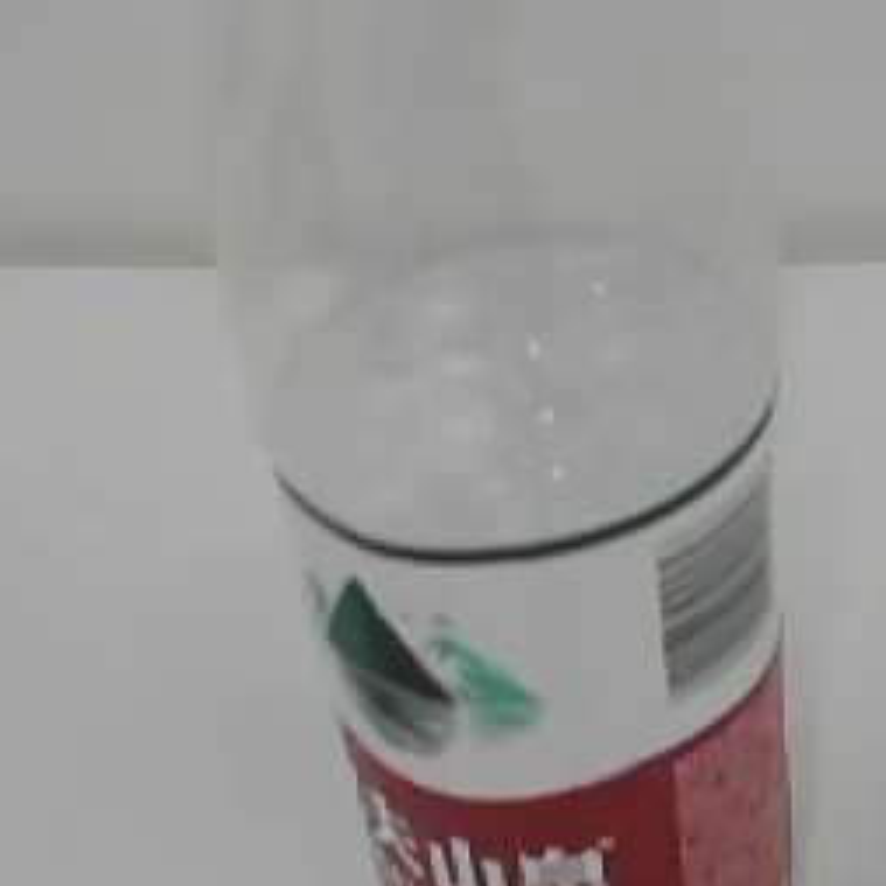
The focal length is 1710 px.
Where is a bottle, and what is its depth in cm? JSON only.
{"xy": [502, 257], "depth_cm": 17.6}
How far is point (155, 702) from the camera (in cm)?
35.9
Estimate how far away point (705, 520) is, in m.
0.19
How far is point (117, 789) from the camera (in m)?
0.34
